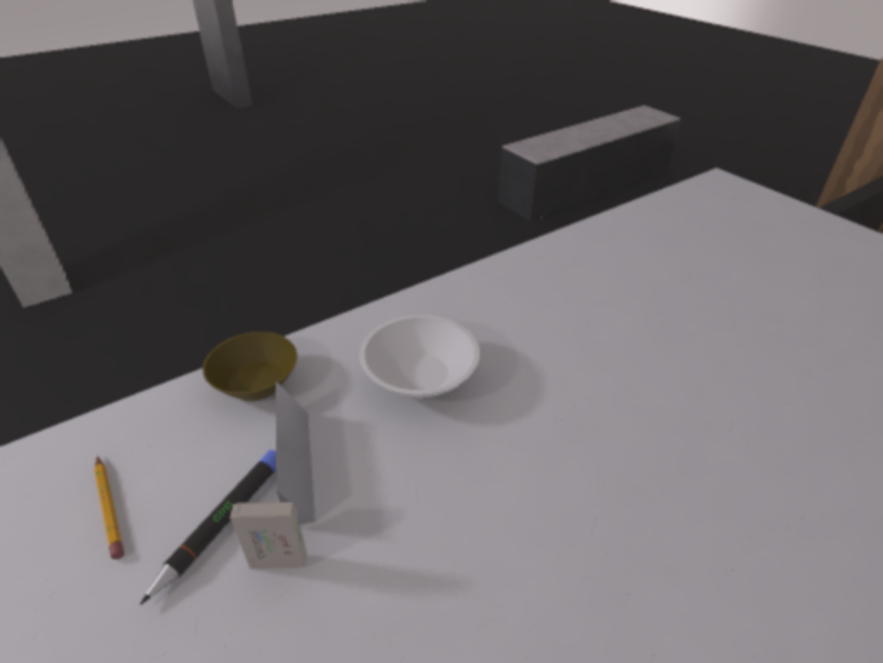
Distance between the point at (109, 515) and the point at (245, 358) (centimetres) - 18.7 centimetres
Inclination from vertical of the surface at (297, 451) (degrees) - 25°
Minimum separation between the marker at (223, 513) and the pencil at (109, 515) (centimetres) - 3.6 centimetres
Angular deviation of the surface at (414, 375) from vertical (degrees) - 90°
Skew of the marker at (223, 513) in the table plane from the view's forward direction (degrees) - 27°
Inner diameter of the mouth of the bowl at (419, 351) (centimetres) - 10.4 centimetres
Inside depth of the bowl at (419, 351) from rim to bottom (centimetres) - 2.7 centimetres
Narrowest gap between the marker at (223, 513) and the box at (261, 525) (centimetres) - 3.1 centimetres
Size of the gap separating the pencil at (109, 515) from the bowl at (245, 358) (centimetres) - 10.3 centimetres
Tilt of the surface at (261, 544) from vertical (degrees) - 0°
